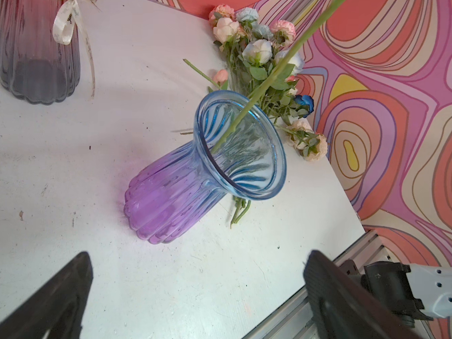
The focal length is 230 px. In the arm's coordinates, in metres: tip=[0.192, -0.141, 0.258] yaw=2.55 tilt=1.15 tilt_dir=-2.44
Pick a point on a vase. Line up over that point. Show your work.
Vase: pixel (173, 192)
Going straight down, the gripper lands at: (85, 291)
Error right in the image ≈ 0.045 m
Error up in the image ≈ 0.081 m
Image right, in the arm's axes = (cos(yaw), sin(yaw)) = (cos(2.55), sin(2.55)) = (-0.830, 0.558)
Image up, in the arm's axes = (-sin(yaw), cos(yaw)) = (-0.558, -0.830)
Move = error right × image right + error up × image up = 0.045 × (-0.830, 0.558) + 0.081 × (-0.558, -0.830) = (-0.083, -0.042) m
New position = tip + move = (0.192, -0.141) + (-0.083, -0.042) = (0.109, -0.183) m
Length of the move = √((-0.083)² + (-0.042)²) = 0.093 m
Lined up before the move (within 0.02 m)? 0.093 ≥ 0.02, so no
